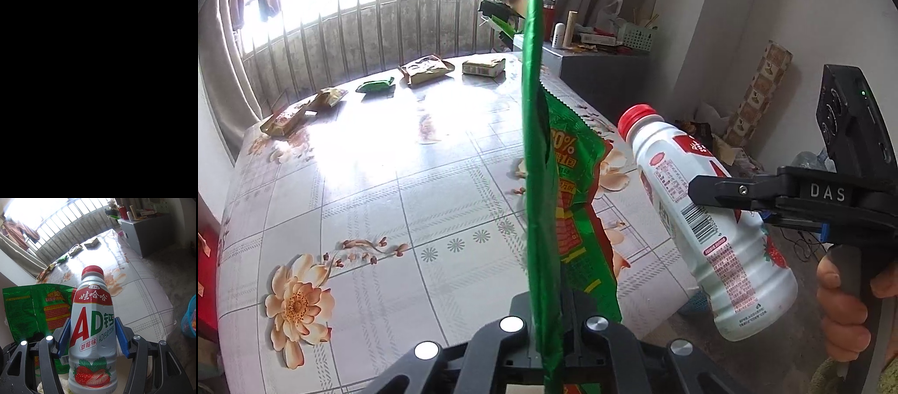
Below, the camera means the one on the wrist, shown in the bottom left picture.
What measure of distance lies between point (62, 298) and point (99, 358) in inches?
5.81

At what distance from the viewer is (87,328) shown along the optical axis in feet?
0.30

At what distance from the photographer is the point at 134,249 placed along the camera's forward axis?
36.76 inches

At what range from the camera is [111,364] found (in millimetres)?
78

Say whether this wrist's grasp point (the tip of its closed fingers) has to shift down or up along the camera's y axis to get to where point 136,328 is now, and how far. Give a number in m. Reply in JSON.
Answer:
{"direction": "down", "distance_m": 0.026}

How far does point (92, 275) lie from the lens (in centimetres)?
14.3

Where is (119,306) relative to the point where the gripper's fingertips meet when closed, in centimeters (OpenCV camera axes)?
(5.4, -1.5, 8.4)

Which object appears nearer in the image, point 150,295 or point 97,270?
point 97,270

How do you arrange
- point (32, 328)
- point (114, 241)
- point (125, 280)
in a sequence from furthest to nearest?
point (114, 241) → point (125, 280) → point (32, 328)

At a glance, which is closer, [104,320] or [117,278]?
[104,320]

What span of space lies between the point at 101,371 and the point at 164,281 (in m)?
0.80

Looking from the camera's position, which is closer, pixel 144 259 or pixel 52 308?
pixel 52 308

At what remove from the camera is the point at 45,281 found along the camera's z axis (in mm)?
522

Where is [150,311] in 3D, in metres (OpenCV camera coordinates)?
(0.109, 0.031, 0.169)

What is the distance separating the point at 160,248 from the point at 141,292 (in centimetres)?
98.7

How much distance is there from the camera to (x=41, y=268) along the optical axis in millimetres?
1206

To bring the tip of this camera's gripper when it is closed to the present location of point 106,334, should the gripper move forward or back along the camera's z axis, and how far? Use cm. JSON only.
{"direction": "back", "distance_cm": 3.4}

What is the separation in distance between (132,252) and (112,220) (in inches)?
75.39

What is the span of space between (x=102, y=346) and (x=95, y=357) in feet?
0.05

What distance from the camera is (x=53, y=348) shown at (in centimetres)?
6.5

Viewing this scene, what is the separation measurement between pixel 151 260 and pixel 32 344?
103.1 cm

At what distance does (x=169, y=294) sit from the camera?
55.9 cm

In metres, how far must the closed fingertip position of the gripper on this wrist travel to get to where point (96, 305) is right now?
0.04

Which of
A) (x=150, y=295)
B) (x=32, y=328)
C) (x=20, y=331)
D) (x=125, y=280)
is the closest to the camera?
(x=20, y=331)

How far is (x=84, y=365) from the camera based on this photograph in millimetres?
72

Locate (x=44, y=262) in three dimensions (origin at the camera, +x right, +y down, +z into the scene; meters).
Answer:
(-1.382, -0.881, 2.039)

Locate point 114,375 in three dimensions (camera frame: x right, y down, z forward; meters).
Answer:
(0.019, 0.088, 0.073)
